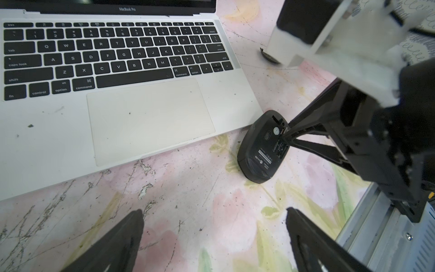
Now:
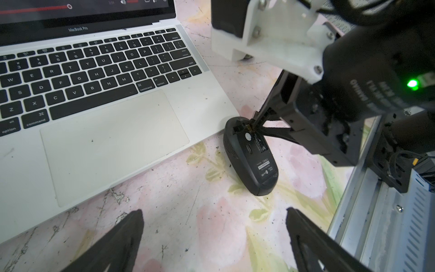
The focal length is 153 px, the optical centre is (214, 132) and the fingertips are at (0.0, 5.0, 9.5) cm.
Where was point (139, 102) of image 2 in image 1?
[174, 86]
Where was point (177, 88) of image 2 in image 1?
[209, 79]
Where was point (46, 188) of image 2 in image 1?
[86, 147]
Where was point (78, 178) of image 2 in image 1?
[114, 144]
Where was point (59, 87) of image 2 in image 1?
[106, 60]
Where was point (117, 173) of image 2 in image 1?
[147, 147]
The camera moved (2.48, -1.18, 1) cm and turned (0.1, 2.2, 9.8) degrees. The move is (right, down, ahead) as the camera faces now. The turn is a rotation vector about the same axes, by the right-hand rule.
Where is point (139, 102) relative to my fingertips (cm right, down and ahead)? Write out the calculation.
Match in image 1: (174, 86)
Lens distortion: small
Without the rotation = (174, 86) rotated by (-0.1, -2.2, -9.8) degrees = (160, 94)
Parallax in x = 160 - 139 = 21 px
Pixels from centre = 160 - 214 = -54 px
Depth = (focal length · move right - pixels from centre · move ahead) / parallax = (153 · 2.48 - (-54) · 1) / 21 = (379.44 - (-54)) / 21 = 433.44 / 21 = 20.6 cm
Right of the camera ≈ -10.1 cm
Down from the camera ≈ -3.8 cm
Offset = (right, down, depth) - fingertips = (-10.1, -3.8, 20.6) - (0.0, 5.0, 9.5) = (-10.1, -8.8, 11.1) cm
Between the fingers? no
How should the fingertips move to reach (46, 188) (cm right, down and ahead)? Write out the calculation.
Match in image 1: (86, 147)
Lens distortion: small
Without the rotation = (86, 147) rotated by (-0.1, -2.2, -9.8) degrees = (80, 171)
Parallax in x = 80 - 46 = 34 px
Pixels from centre = 80 - 214 = -134 px
Depth = (focal length · move right - pixels from centre · move ahead) / parallax = (153 · 2.48 - (-134) · 1) / 34 = (379.44 - (-134)) / 34 = 513.44 / 34 = 15.1 cm
Right of the camera ≈ -16.7 cm
Down from the camera ≈ 5.3 cm
Offset = (right, down, depth) - fingertips = (-16.7, 5.3, 15.1) - (0.0, 5.0, 9.5) = (-16.7, 0.3, 5.6) cm
Between the fingers? no
